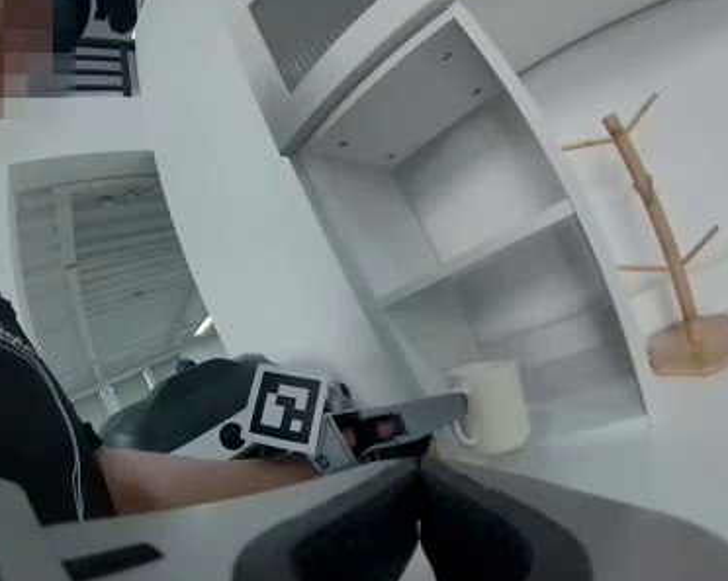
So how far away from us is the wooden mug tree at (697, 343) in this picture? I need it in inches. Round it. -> 9 in
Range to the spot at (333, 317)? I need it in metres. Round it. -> 0.81 m
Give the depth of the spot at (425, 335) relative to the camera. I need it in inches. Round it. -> 17 in
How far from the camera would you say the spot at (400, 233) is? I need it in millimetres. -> 506 mm
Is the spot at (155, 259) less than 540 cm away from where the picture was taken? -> yes
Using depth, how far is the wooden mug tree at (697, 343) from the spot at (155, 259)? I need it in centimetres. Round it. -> 382 cm
